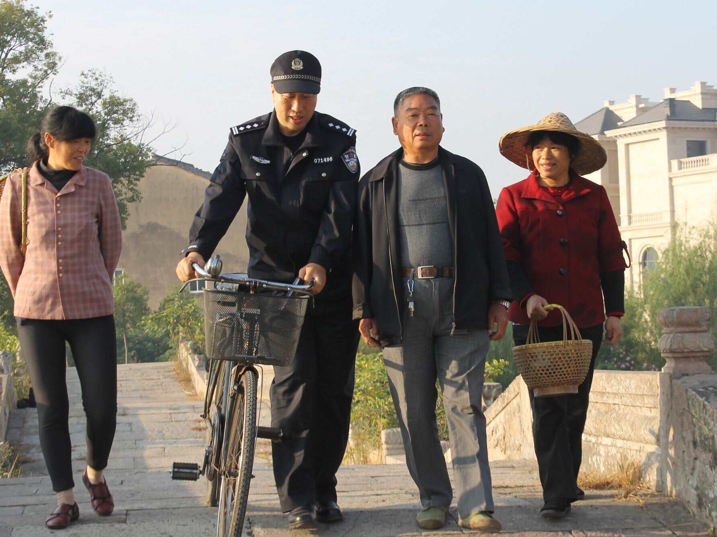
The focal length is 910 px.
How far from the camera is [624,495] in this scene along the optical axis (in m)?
5.06

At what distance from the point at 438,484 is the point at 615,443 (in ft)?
6.13

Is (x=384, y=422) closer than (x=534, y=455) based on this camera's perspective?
No

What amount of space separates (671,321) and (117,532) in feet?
10.1

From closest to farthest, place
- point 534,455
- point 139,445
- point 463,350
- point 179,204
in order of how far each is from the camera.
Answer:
point 463,350
point 534,455
point 139,445
point 179,204

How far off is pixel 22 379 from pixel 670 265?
91.1 feet

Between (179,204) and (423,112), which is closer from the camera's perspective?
(423,112)

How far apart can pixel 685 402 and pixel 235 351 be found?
8.49 ft

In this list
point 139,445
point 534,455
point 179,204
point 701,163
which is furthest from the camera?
point 701,163

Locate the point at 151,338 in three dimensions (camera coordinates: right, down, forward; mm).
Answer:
(-7229, 2463, 31958)

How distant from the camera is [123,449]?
1116 centimetres

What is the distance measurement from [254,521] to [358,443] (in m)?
7.56

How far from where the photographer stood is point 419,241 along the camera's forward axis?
436 cm

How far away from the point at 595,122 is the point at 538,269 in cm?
6388

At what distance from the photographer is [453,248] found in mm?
4317

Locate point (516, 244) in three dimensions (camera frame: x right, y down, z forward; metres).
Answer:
(0.85, -0.13, 4.88)

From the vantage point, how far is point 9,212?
4414 mm

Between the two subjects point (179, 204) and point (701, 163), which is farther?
point (701, 163)

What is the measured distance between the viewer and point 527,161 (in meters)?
5.13

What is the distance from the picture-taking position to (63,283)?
437 cm

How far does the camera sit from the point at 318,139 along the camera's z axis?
4362mm

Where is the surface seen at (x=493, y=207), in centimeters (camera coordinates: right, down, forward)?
(65, -29, 439)

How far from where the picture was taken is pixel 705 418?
4650mm
